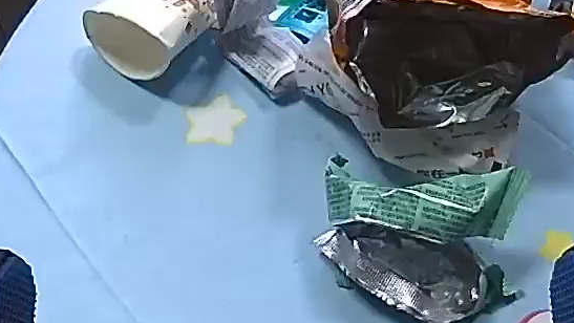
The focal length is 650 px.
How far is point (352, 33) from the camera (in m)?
0.296
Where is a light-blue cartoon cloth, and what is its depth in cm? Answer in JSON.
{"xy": [148, 321], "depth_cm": 29.4}
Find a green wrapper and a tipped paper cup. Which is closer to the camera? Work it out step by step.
Green wrapper: at (421, 206), depth ≈ 27.7 cm
Tipped paper cup: at (148, 17), depth ≈ 36.9 cm
Compare the depths: 27.7 < 36.9
Answer: green wrapper
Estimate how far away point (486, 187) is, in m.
0.282
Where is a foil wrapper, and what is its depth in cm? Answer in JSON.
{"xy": [410, 279], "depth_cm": 29.2}
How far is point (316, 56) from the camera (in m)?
0.363
